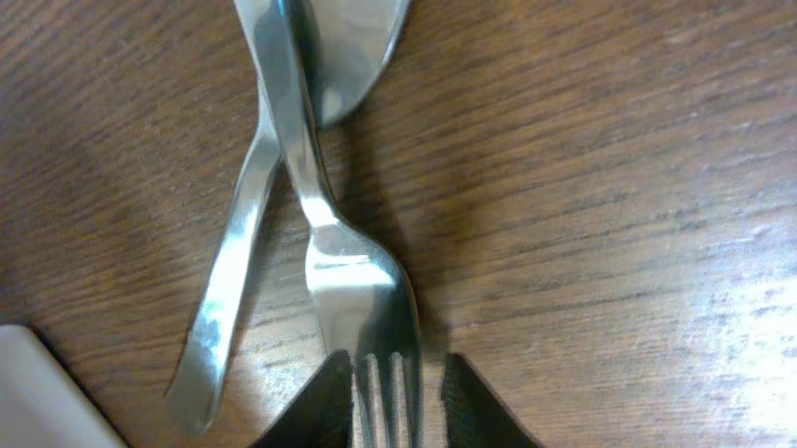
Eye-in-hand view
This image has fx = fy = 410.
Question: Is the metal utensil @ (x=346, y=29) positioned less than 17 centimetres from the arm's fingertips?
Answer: yes

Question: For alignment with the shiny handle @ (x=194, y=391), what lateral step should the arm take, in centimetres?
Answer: left by 6.9 centimetres

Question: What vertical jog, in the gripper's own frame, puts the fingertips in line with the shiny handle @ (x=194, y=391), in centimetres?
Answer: down by 3.9 centimetres

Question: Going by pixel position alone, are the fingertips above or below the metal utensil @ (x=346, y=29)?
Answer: below

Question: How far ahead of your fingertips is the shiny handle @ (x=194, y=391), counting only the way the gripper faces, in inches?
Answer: roughly 1.2 inches

